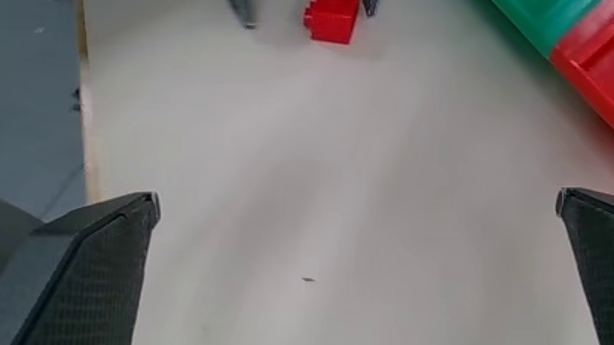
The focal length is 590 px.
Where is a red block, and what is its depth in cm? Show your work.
Pixel: (330, 15)
Edges: (306, 7), (356, 15)
Apparent size = √((356 - 306)² + (15 - 7)²) = 51 px
Physical size ≈ 2.4 cm
Depth = focal length · physical size / apparent size = 590 · 2.4 / 51 = 27.8 cm
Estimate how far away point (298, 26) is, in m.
0.289
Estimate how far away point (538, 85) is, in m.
0.258
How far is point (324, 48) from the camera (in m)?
0.276
